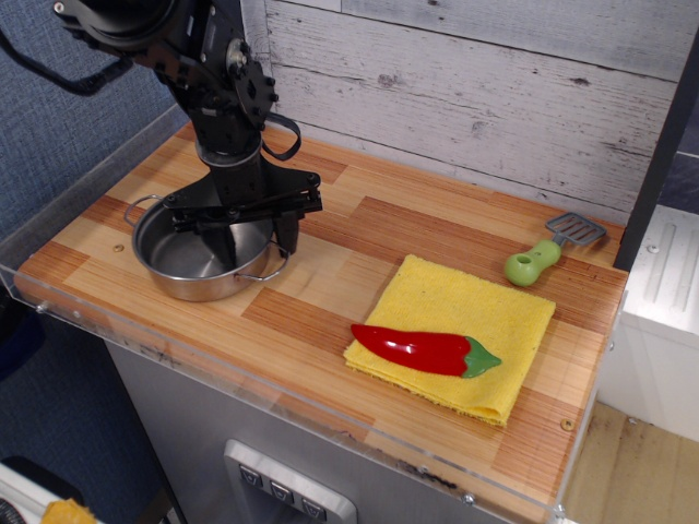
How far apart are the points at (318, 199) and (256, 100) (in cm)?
9.9
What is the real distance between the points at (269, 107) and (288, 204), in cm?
7.5
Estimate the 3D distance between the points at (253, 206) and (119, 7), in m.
0.21
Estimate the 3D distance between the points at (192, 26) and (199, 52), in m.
0.01
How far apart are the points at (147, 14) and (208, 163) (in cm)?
13.8
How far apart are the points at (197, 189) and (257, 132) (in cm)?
6.5
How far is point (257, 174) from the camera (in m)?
0.41
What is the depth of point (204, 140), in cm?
38.5
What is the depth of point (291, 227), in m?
0.45
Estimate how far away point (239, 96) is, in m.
0.35
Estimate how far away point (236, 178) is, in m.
0.41
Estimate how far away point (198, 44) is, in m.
0.31
